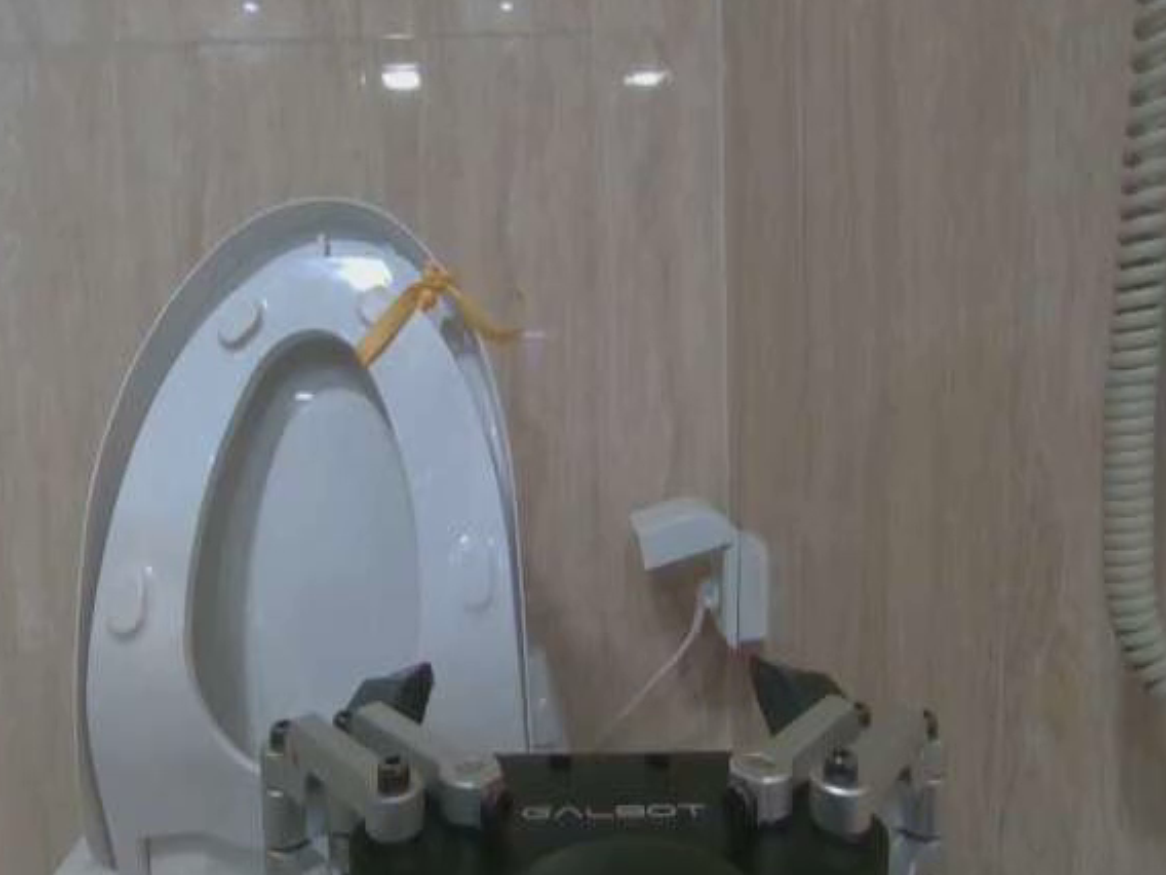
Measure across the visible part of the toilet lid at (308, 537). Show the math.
True size ≈ 35.9 cm
Endpoints: (84, 552), (514, 524)
Apparent size = sqrt((514 - 84)^2 + (552 - 524)^2) = 431 px
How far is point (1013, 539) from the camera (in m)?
0.400
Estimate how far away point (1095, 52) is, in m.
0.342
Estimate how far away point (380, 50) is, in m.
0.851
